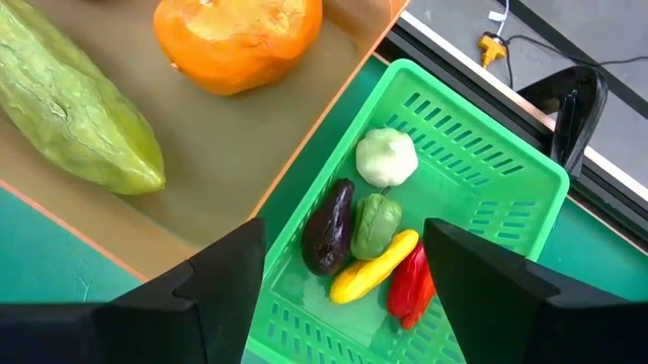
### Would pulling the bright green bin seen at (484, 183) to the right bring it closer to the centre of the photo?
no

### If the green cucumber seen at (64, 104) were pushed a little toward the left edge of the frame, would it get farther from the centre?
yes

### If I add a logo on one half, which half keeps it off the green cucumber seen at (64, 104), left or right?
right

